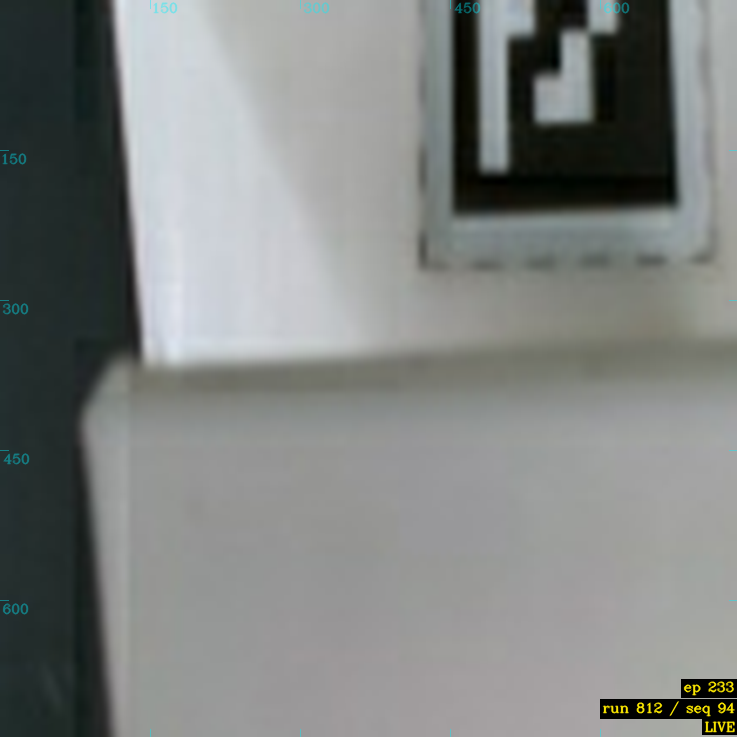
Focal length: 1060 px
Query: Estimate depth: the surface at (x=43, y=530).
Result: The camera is separated from the surface at (x=43, y=530) by 5in.
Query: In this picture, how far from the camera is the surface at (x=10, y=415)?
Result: The picture puts the surface at (x=10, y=415) at a depth of 5in.
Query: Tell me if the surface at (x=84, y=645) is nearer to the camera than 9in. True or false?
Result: true
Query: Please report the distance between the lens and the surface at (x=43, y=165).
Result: The camera depth at the surface at (x=43, y=165) is 5in.
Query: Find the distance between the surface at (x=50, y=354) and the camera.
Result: The surface at (x=50, y=354) has a depth from the camera of 5in.
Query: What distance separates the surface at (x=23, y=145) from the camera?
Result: The surface at (x=23, y=145) has a depth from the camera of 5in.
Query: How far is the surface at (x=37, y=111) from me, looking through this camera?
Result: The camera depth at the surface at (x=37, y=111) is 5in.
